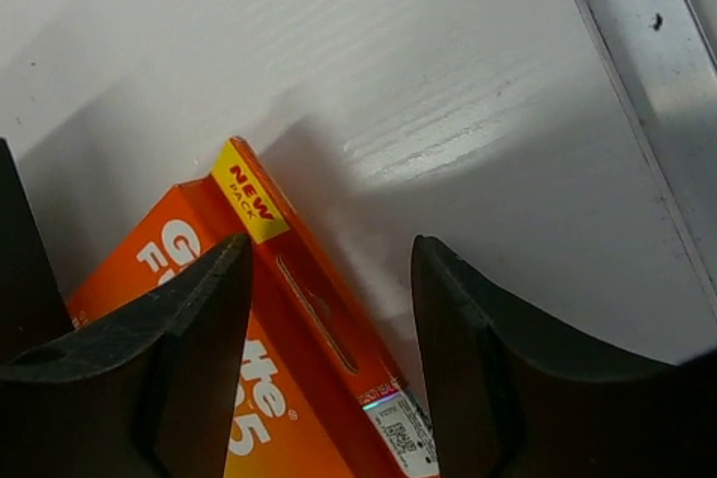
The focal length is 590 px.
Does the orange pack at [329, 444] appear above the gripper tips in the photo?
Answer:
No
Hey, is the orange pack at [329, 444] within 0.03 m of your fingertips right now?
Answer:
No
